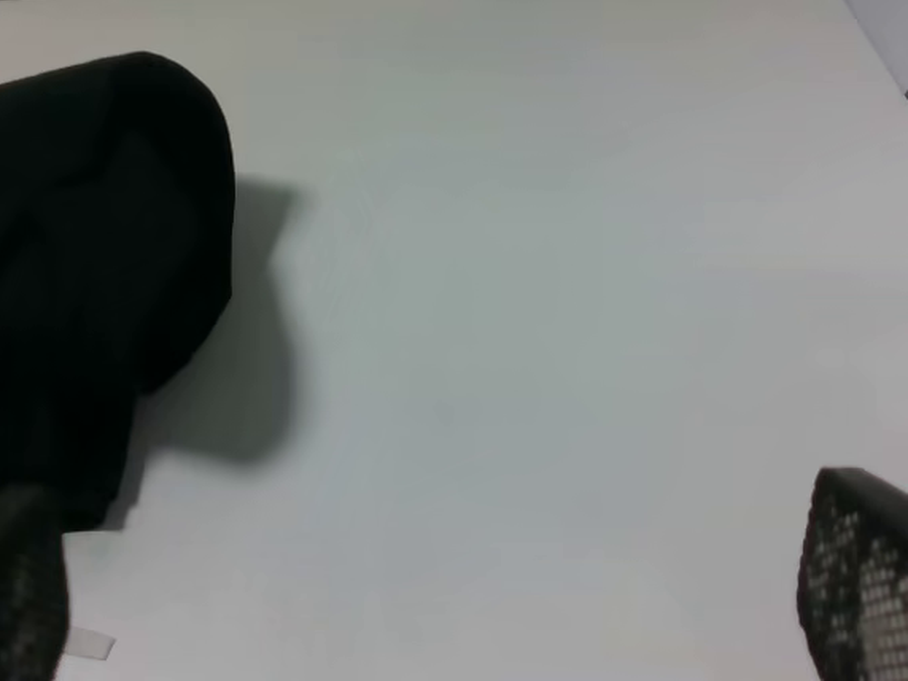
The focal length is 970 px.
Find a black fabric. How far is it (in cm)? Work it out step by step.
Location: (61, 199)
Edge pixels: (62, 70), (62, 498)
Apparent size = 498 - 70 = 428 px
Physical size ~ 18.1 cm
Distance from the camera = focal length * physical size / apparent size = 970 * 18.1 / 428 = 41.0 cm
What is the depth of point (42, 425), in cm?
40.8
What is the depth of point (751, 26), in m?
0.627
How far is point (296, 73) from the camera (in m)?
0.611
